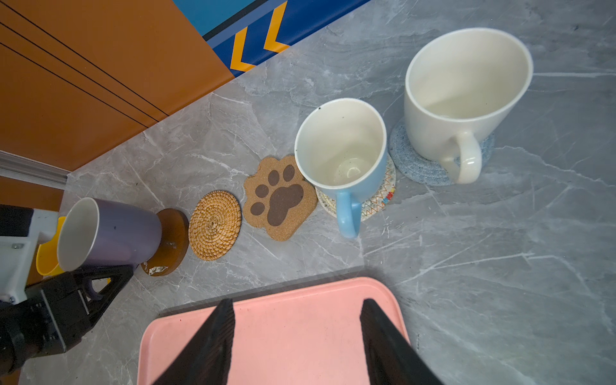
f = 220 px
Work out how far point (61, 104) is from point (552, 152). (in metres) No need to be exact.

The distance of point (61, 104) from point (552, 152) is about 0.81 metres.

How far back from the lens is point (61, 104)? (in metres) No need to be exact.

From where the picture was taken, point (61, 104) is about 0.46 metres away.

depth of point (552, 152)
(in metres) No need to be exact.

Looking through the camera, point (552, 152) is about 0.22 metres away.

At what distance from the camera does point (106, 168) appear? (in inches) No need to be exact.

In camera coordinates, point (106, 168) has a depth of 21 inches.

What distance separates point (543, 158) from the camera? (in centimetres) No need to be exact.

From the lens, point (543, 158) is about 22 centimetres away.

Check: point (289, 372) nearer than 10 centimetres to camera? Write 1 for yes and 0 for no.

0

